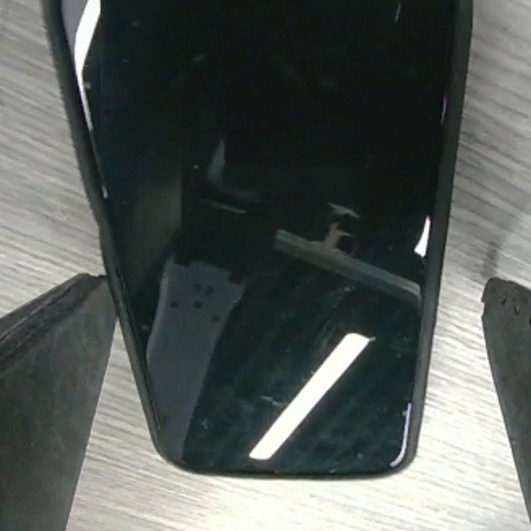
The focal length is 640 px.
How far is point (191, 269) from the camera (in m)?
0.14
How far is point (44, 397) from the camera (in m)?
0.11
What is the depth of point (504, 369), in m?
0.14
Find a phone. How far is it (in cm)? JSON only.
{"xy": [263, 72], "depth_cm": 11.8}
